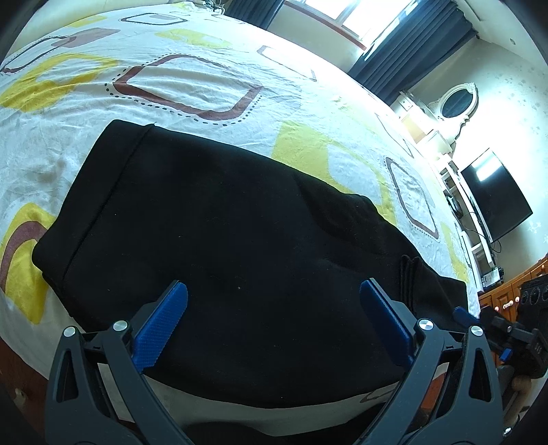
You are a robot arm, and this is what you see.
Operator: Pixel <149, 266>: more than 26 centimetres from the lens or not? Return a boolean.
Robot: false
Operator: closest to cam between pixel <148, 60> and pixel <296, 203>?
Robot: pixel <296, 203>
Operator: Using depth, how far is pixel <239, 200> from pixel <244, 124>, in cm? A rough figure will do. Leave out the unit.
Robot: 15
